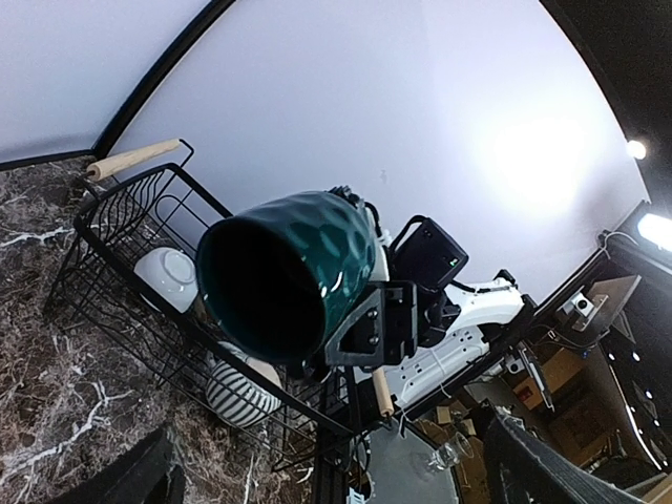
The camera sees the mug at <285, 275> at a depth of 24.4 centimeters.
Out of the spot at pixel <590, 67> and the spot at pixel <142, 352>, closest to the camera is the spot at pixel <142, 352>.
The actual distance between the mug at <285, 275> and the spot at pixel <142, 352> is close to 32.0 centimeters.
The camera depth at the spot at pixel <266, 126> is 69.4 centimeters.
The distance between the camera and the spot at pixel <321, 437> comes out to 59.1 centimeters.
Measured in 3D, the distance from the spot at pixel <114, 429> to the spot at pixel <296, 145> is 59.0 centimeters.
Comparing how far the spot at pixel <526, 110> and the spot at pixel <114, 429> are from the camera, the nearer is the spot at pixel <114, 429>.
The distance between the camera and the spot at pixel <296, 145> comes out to 70.3 centimeters.
